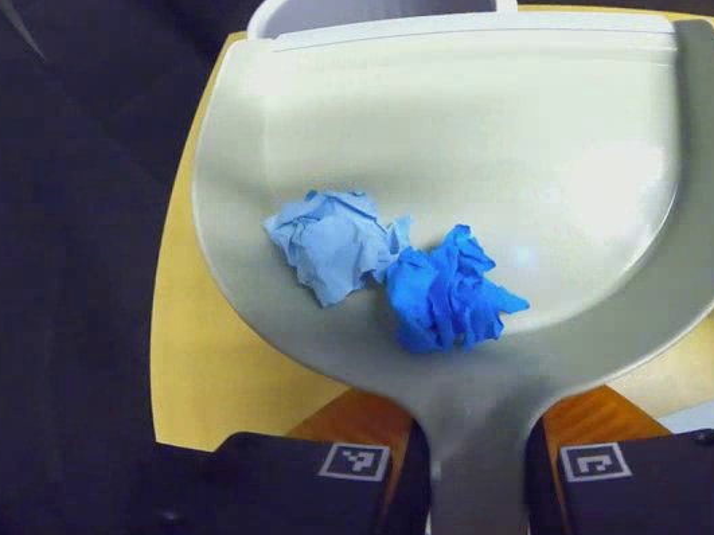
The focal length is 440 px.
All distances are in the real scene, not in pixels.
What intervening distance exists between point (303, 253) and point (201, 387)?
0.353m

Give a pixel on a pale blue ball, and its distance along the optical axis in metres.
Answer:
[331,242], 0.158 metres

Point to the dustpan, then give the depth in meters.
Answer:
[556,139], 0.142 meters

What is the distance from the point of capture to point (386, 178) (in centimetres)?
16.2

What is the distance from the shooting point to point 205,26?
0.531 metres

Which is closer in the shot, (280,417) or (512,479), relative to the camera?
(512,479)

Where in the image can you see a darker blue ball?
[448, 300]

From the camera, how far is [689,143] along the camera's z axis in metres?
0.122

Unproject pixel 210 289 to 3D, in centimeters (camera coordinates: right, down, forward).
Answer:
(-16.6, 3.2, 46.6)

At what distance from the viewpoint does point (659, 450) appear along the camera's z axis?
0.216 feet

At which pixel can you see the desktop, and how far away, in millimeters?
(191, 355), 448 millimeters

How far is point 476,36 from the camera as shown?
0.139 metres

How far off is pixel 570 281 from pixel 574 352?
35 millimetres

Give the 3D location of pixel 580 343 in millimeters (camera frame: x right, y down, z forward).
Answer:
(68, 30, 122)

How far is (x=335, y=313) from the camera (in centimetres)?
15.5

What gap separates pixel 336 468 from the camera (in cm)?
8.1

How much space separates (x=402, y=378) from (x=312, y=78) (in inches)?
5.31

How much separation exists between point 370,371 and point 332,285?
1.66 inches

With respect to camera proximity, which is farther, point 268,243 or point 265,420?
point 265,420

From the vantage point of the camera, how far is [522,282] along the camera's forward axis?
5.74 inches

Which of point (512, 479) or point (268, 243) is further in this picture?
point (268, 243)
